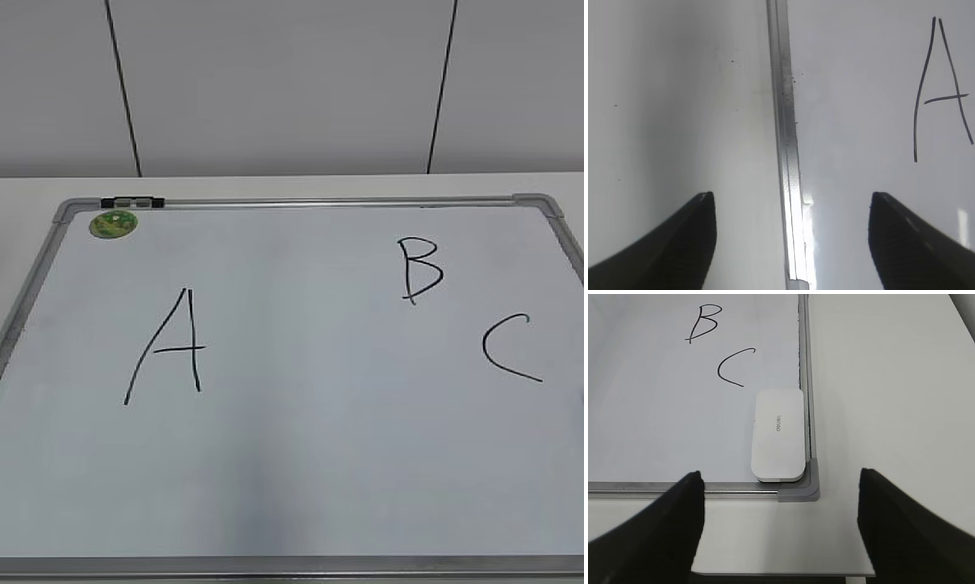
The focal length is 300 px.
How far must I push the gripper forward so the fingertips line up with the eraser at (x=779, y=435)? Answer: 215mm
